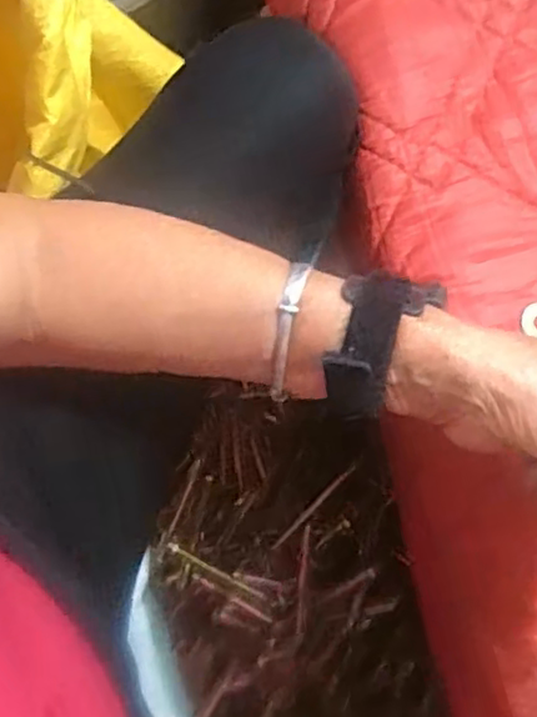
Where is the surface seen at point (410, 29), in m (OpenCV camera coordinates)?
(0.084, -0.195, 0.419)

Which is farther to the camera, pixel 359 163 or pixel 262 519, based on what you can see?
pixel 262 519

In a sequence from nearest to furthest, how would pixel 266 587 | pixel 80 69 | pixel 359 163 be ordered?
pixel 359 163, pixel 80 69, pixel 266 587

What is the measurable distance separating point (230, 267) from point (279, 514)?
0.424 metres

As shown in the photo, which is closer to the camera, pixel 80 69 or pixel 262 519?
pixel 80 69

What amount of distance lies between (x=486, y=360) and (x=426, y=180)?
15.2 cm

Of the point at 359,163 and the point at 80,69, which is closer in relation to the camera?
the point at 359,163

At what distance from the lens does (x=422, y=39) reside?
16.53 inches

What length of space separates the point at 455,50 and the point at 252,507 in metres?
0.455

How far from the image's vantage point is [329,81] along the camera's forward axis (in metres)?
0.377

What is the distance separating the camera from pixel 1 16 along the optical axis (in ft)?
1.695

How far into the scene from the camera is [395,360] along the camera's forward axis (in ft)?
1.029

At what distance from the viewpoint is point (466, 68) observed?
1.388 ft

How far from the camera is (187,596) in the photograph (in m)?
0.744

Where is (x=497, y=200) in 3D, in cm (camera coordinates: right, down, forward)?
(13.2, -9.1, 41.3)

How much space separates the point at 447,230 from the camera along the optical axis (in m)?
0.408

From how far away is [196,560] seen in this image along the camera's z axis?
0.699 metres

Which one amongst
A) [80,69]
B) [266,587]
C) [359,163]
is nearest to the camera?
[359,163]

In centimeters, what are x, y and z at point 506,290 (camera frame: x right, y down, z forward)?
(13.3, -3.9, 40.6)

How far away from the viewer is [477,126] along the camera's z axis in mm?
419

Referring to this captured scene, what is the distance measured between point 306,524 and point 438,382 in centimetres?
42.0

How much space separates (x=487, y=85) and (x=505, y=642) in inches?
12.27

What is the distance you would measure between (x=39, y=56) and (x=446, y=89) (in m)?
0.242
